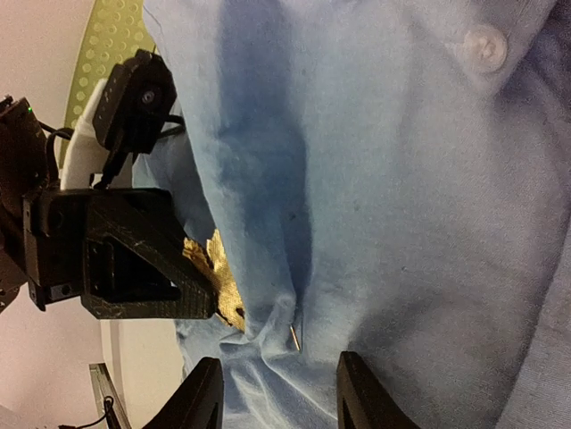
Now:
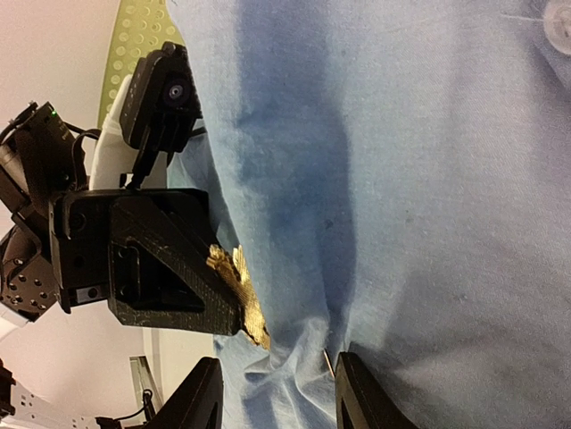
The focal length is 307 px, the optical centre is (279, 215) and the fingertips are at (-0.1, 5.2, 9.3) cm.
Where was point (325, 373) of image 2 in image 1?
[292, 347]
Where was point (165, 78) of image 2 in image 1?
[141, 85]
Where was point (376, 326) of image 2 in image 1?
[333, 301]
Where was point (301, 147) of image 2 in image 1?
[268, 152]
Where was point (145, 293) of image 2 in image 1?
[118, 287]
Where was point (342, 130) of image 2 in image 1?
[301, 138]
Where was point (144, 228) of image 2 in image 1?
[120, 224]
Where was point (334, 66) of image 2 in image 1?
[296, 83]
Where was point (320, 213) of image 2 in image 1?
[285, 207]
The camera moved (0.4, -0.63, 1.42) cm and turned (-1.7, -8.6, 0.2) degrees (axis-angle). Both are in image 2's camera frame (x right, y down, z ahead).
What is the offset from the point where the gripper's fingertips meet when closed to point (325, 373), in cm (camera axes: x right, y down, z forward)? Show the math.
Same point in image 1: (292, 347)
Lens distortion: too large to triangulate
Depth ≈ 9.8 cm
Right of the camera ≈ 1.6 cm
Down from the camera ≈ 5.6 cm
Offset = (right, down, depth) - fingertips = (1.6, 5.6, 9.8) - (-0.1, 5.2, 9.3) = (1.7, 0.4, 0.5) cm
Between the fingers? yes
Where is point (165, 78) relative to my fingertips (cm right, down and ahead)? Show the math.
Same point in image 1: (141, 85)
Lens distortion: too large to triangulate
Depth ≈ 12.4 cm
Right of the camera ≈ -5.2 cm
Down from the camera ≈ -6.2 cm
Offset = (right, down, depth) - fingertips = (-5.2, -6.2, 12.4) - (-0.1, 5.2, 9.3) = (-5.1, -11.4, 3.1) cm
Between the fingers? no
